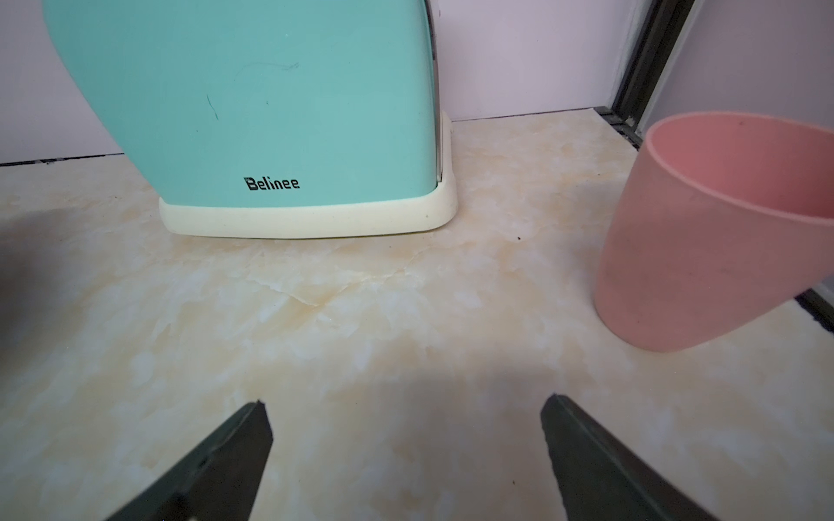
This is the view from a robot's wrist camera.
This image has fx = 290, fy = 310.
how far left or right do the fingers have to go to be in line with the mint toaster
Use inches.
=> I'd say 4.1 in to the left.
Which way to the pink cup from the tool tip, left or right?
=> Going by the photo, right.
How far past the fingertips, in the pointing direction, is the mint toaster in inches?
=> 5.9 in or so.
